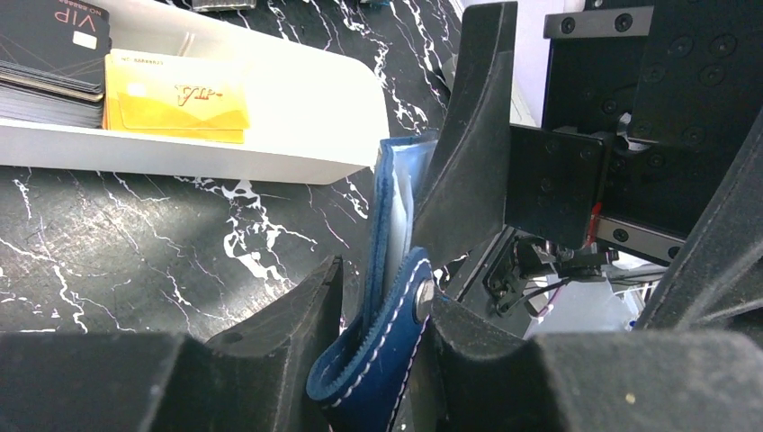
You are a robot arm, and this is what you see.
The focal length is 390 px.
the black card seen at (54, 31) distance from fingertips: 0.24 metres.
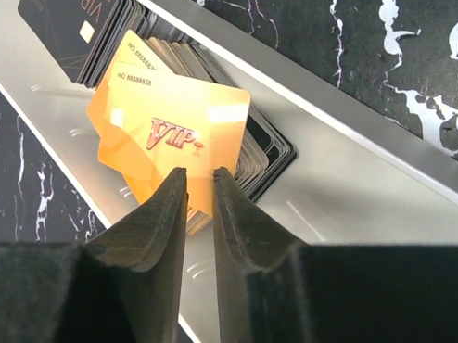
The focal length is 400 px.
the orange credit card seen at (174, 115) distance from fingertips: 0.04 metres.
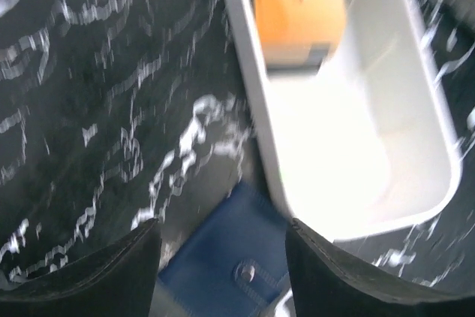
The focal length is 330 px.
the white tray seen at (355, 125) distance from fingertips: 0.18 metres.
